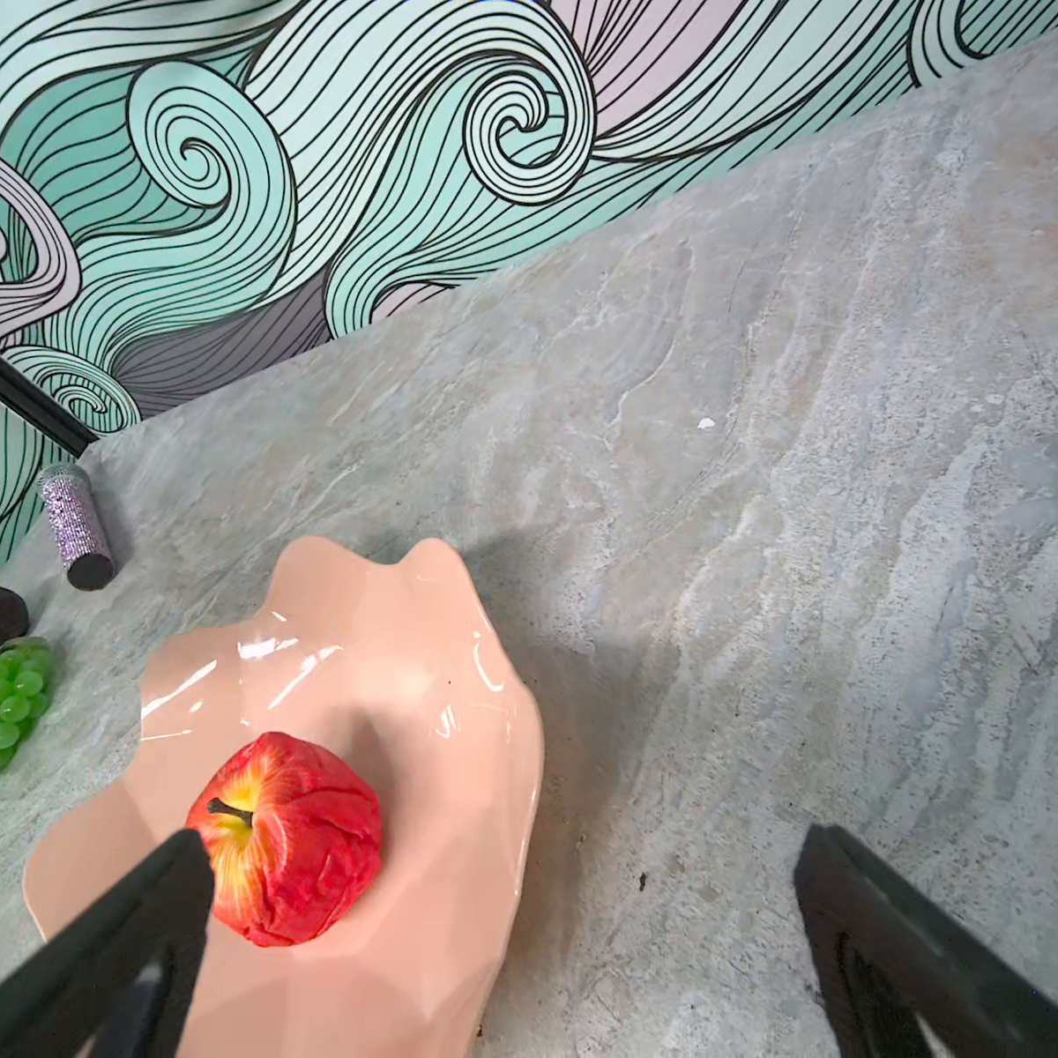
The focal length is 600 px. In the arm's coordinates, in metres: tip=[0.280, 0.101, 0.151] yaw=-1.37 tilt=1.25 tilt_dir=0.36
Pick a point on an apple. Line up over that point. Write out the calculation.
Apple: at (287, 824)
Spot straight below the gripper: (691, 984)
Error right in the picture: about -0.123 m
Error up in the picture: about 0.044 m
Picture right, in the arm's axes = (cos(yaw), sin(yaw)) = (cos(-1.37), sin(-1.37)) = (0.199, -0.980)
Picture up, in the arm's axes = (-sin(yaw), cos(yaw)) = (0.980, 0.199)
Move = error right * picture right + error up * picture up = -0.123 * (0.199, -0.980) + 0.044 * (0.980, 0.199) = (0.019, 0.129) m
New position = tip + move = (0.280, 0.101) + (0.019, 0.129) = (0.299, 0.230) m
Distance to move = sqrt(0.019^2 + 0.129^2) = 0.130 m
Lined up before moving (within 0.02 m)? 0.130 >= 0.02, so no
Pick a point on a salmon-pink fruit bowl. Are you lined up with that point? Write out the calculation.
Salmon-pink fruit bowl: at (369, 666)
Spot straight below the gripper: (691, 984)
Error right in the picture: about -0.131 m
Error up in the picture: about 0.130 m
Picture right, in the arm's axes = (cos(yaw), sin(yaw)) = (cos(-1.37), sin(-1.37)) = (0.199, -0.980)
Picture up, in the arm's axes = (-sin(yaw), cos(yaw)) = (0.980, 0.199)
Move = error right * picture right + error up * picture up = -0.131 * (0.199, -0.980) + 0.130 * (0.980, 0.199) = (0.101, 0.154) m
New position = tip + move = (0.280, 0.101) + (0.101, 0.154) = (0.381, 0.255) m
Distance to move = sqrt(0.101^2 + 0.154^2) = 0.184 m
Lined up (within 0.02 m)? 0.184 >= 0.02, so no
